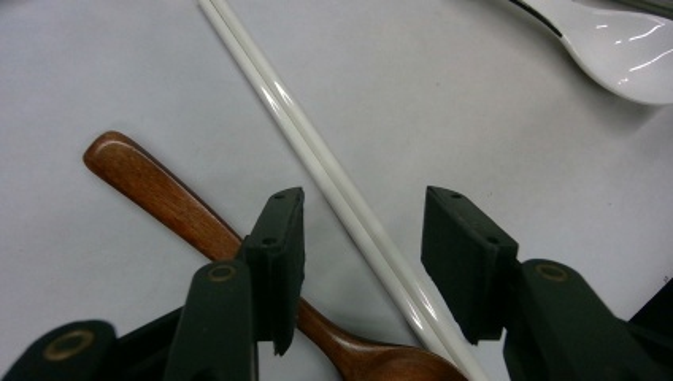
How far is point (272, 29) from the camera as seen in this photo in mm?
134

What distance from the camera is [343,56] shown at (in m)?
0.139

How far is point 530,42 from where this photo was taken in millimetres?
160

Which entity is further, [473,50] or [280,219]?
[473,50]

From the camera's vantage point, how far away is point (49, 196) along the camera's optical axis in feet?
0.374

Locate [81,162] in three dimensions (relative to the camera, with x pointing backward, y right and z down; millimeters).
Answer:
(-117, -87, -10)

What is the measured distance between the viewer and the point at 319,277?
0.434ft

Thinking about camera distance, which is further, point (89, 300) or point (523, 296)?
point (89, 300)

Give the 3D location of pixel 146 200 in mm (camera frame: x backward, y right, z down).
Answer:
(-117, -65, 3)

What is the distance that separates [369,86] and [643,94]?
0.124 m

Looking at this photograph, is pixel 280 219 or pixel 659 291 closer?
pixel 280 219

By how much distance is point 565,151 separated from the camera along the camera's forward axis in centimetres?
16.1

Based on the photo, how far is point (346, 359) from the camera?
4.86 inches

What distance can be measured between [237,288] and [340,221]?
0.075 metres

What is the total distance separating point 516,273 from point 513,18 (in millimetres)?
140

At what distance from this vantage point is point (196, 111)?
0.126 meters

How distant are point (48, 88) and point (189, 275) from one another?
7.9cm

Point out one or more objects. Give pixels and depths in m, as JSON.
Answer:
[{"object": "wooden spoon", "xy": [159, 194], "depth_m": 0.118}, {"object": "white chopsticks", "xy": [318, 156], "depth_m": 0.135}, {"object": "white desk", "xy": [119, 64], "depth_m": 0.121}]
